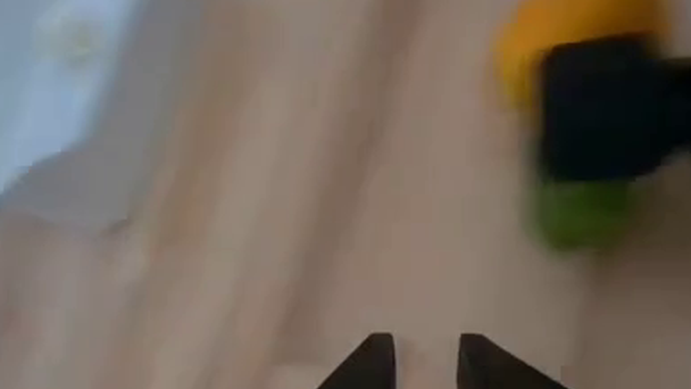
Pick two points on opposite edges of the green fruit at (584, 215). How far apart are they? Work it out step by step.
Physical size ~ 3.7 cm
Edges: (534, 215), (631, 215)
Apparent size = 631 - 534 = 97 px
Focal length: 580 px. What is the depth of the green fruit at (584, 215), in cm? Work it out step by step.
Depth = focal length * physical size / apparent size = 580 * 3.7 / 97 = 22.1 cm
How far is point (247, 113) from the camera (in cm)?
32.8
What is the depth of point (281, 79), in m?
0.33
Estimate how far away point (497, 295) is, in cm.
26.4
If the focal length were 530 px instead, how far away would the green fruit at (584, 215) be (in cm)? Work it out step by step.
Depth = focal length * physical size / apparent size = 530 * 3.7 / 97 = 20.2 cm
